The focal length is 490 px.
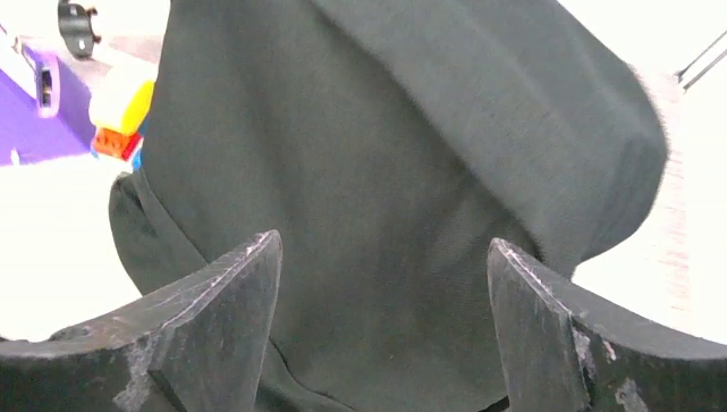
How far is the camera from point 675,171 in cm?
61.6

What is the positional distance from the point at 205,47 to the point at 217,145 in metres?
0.05

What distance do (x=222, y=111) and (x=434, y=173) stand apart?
0.12 metres

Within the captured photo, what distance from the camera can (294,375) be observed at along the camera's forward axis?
10.79 inches

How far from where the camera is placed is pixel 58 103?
493mm

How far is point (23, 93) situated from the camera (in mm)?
467

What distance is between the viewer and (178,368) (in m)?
0.08

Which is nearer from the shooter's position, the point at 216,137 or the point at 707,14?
the point at 216,137

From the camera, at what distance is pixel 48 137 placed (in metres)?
0.51

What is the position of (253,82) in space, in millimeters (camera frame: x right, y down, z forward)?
(-49, -56, 223)

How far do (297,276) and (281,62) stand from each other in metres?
0.10

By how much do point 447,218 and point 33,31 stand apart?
0.63 meters

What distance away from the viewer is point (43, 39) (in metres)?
0.59

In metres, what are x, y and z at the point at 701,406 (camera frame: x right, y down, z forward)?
(0.036, 0.021, 0.051)

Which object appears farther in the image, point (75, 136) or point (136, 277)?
point (75, 136)

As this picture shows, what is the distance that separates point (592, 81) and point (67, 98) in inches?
20.16

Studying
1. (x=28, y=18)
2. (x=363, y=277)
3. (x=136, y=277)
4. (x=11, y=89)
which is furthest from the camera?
(x=28, y=18)

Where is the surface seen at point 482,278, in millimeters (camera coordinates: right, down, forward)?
(43, 26, 175)

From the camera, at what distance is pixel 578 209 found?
15.5 cm

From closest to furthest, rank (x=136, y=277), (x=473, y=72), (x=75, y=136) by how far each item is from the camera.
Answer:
(x=473, y=72) < (x=136, y=277) < (x=75, y=136)

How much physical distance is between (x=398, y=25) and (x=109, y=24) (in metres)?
0.44

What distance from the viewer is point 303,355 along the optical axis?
0.27 metres
